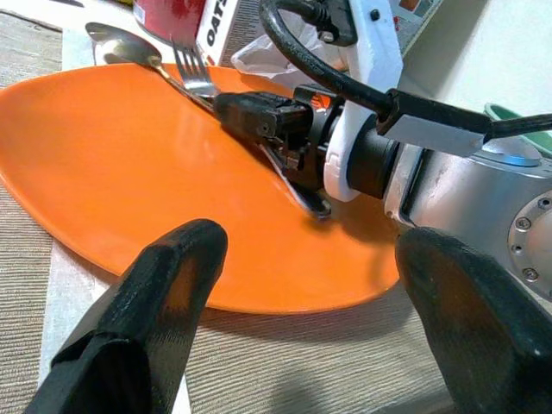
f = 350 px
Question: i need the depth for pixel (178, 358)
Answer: 0.074m.

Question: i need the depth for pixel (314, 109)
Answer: 0.190m.

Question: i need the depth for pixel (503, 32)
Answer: 0.369m.

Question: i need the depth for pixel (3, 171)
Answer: 0.142m.

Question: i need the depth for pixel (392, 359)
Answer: 0.167m.

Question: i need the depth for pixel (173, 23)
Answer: 0.322m.

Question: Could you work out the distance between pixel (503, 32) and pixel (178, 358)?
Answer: 0.453m.

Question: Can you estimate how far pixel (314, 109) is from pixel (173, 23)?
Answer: 0.212m.

